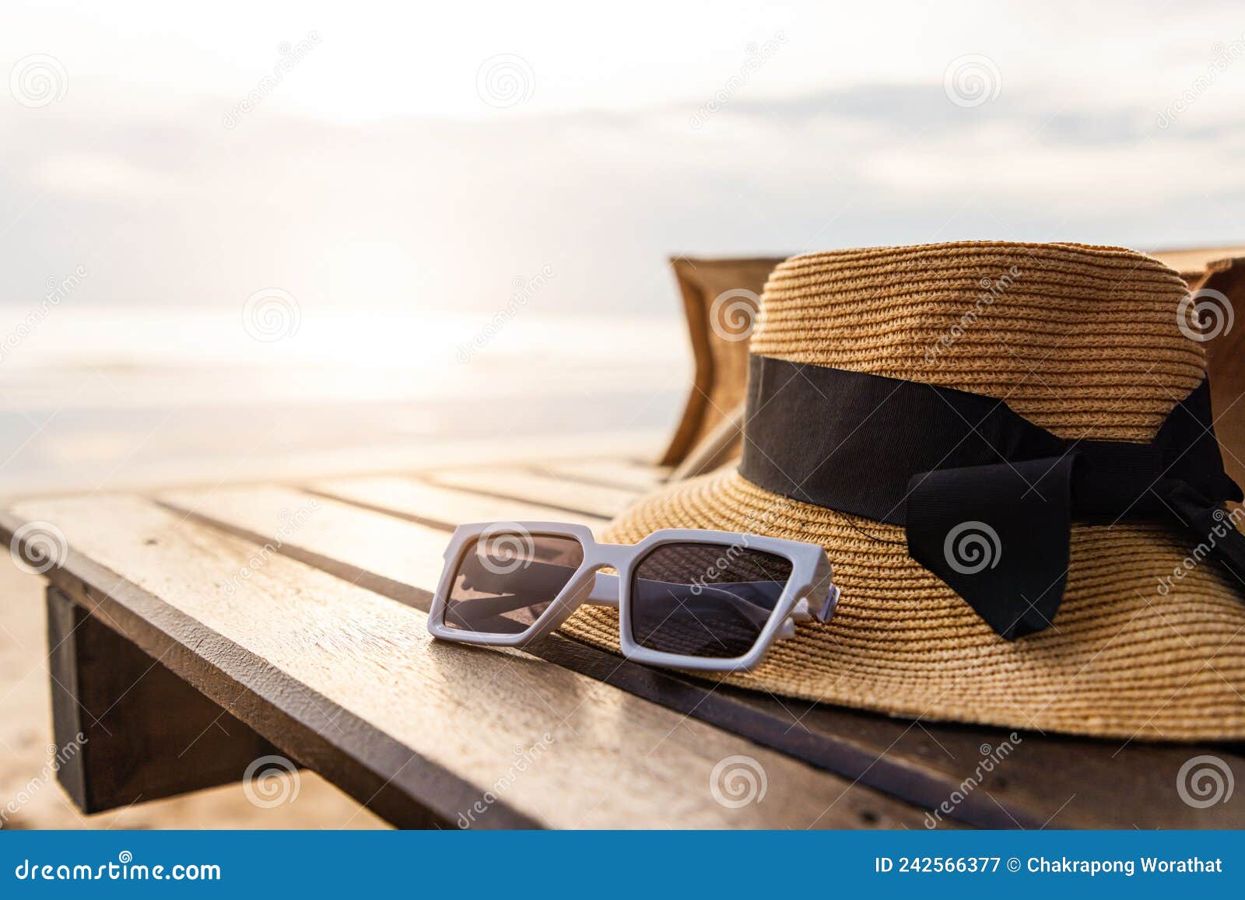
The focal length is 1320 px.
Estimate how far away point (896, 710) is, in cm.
41.2
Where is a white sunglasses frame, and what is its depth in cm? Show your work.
Pixel: (619, 589)
Endpoints: (440, 582), (836, 597)
Apparent size = sqrt((836 - 440)^2 + (597 - 582)^2) = 396 px
True size ≈ 14.1 cm
Distance = focal length * true size / apparent size = 1320 * 14.1 / 396 = 47.0 cm
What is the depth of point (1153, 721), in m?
0.40
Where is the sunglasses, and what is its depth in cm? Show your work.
Pixel: (645, 589)
Endpoints: (443, 582), (836, 600)
Apparent size = sqrt((836 - 443)^2 + (600 - 582)^2) = 393 px
True size ≈ 14.0 cm
Distance = focal length * true size / apparent size = 1320 * 14.0 / 393 = 47.0 cm
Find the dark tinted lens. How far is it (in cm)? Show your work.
Pixel: (705, 597)
Endpoints: (632, 611), (790, 578)
Apparent size = sqrt((790 - 632)^2 + (611 - 578)^2) = 161 px
True size ≈ 5.6 cm
Distance = focal length * true size / apparent size = 1320 * 5.6 / 161 = 45.9 cm
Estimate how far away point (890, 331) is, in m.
0.49
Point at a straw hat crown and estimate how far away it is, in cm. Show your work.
Pixel: (997, 327)
Endpoints: (762, 298), (1203, 354)
Apparent size = sqrt((1203 - 762)^2 + (354 - 298)^2) = 445 px
True size ≈ 16.0 cm
Distance = focal length * true size / apparent size = 1320 * 16.0 / 445 = 47.5 cm
